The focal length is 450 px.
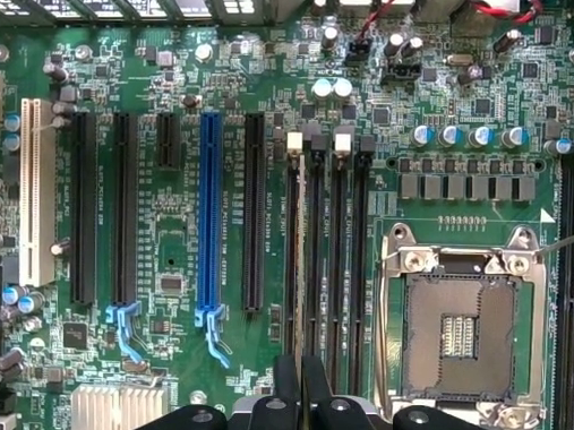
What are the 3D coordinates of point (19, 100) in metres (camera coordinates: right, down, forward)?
(-0.131, -0.056, 0.210)

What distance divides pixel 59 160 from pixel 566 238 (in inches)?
9.45

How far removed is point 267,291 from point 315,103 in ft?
0.302

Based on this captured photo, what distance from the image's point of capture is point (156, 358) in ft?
0.708

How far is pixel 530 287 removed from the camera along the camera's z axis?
0.212 meters

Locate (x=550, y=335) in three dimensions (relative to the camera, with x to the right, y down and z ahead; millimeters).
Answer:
(123, 56, 213)

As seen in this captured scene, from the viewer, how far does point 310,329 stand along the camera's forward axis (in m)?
0.213

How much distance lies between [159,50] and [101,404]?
0.564ft

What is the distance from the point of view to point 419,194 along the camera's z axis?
20.9cm

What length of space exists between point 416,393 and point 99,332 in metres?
0.155

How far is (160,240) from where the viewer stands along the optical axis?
213 millimetres

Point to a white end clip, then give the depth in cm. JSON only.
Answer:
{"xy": [294, 139], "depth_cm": 19.1}

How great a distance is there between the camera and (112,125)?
210mm

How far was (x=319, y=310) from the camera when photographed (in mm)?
213

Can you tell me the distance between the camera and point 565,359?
21.0cm
